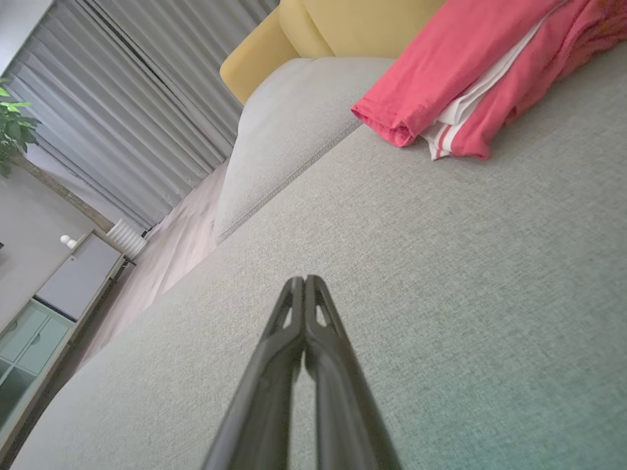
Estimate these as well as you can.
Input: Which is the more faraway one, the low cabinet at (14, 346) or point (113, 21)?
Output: point (113, 21)
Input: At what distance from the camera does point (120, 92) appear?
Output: 10.7 ft
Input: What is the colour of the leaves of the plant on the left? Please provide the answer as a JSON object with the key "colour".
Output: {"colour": "green"}
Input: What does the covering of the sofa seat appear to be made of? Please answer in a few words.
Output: Woven fabric
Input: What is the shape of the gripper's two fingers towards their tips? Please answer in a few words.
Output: Narrow and tapering
